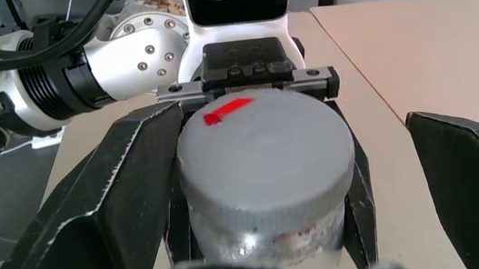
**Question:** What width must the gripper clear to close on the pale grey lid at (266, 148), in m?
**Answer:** It's about 0.04 m across.

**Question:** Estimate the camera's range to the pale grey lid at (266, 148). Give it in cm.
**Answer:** 9 cm.

